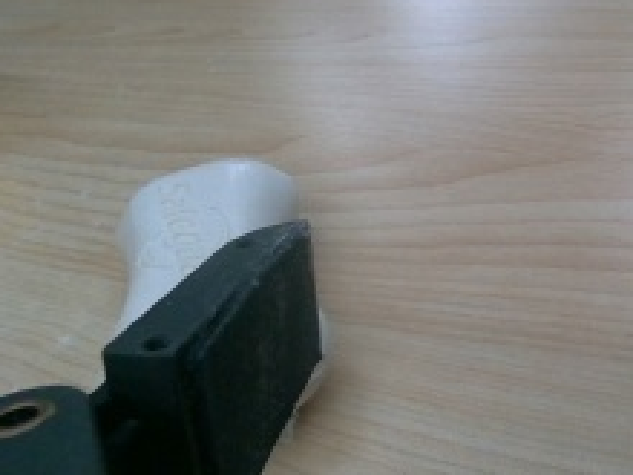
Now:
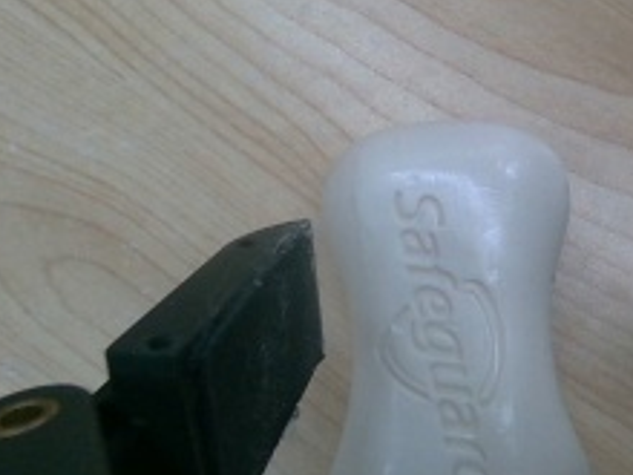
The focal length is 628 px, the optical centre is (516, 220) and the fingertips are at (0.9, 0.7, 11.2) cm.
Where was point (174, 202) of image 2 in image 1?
[7, 310]
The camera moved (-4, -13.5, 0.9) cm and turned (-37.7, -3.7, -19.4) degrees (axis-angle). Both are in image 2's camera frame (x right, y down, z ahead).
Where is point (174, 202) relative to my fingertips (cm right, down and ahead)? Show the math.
Match in image 1: (7, 310)
Lens distortion: small
Corrected for the turn = (7, 310) rotated by (37.7, 3.7, 19.4) degrees = (37, -340)
Disparity in y = -340 - 202 = -542 px
Pixels from centre = -340 - 220 = -560 px
Depth = (focal length * move down - pixels from centre * move ahead) / disparity = (628 * (-13.5) - (-560) * 0.9) / (-542) = (-8478 - (-504)) / (-542) = -7974 / (-542) = 14.7 cm
Right of the camera = (x - centre x) * depth / focal length = (174 - 516) * 14.7 / 628 = -8.0 cm
Down from the camera = (y - centre y) * depth / focal length = (202 - 220) * 14.7 / 628 = -0.4 cm
From the fingertips = (right, down, depth) - fingertips = (-8.0, -0.4, 14.7) - (0.9, 0.7, 11.2) = (-8.9, -1.1, 3.5) cm
Between the fingers? no
